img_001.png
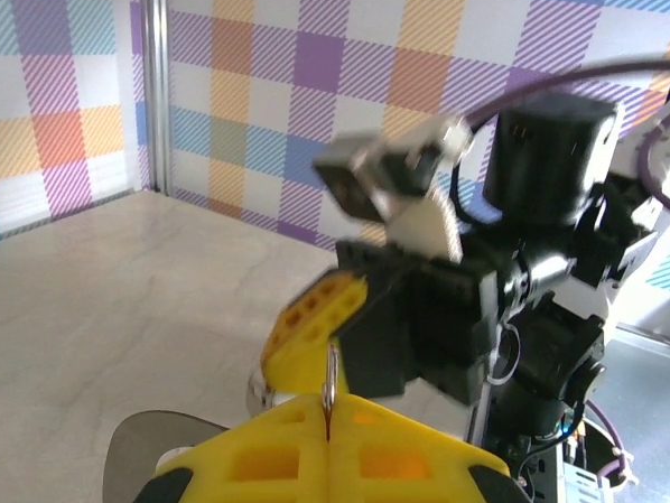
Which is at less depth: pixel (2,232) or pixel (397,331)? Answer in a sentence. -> The closer one is pixel (397,331).
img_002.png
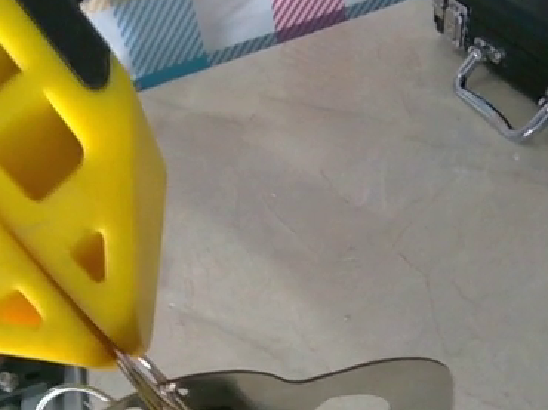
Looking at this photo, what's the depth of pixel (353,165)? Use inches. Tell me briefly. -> Approximately 19.2 inches.
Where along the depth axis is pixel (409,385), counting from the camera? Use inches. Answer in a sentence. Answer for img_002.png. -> Pixel (409,385) sits about 6.0 inches away.
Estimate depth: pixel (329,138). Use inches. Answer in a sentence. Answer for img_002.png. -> The depth is 20.5 inches.
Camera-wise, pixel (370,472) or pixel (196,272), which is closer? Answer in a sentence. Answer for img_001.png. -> I'd say pixel (370,472).
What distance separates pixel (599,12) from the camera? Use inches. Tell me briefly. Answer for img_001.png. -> Somewhere near 22.8 inches.
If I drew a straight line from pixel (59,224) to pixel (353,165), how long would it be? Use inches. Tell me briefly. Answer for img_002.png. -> Somewhere around 16.9 inches.
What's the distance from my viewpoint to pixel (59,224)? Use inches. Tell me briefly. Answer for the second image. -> About 2.8 inches from the camera.
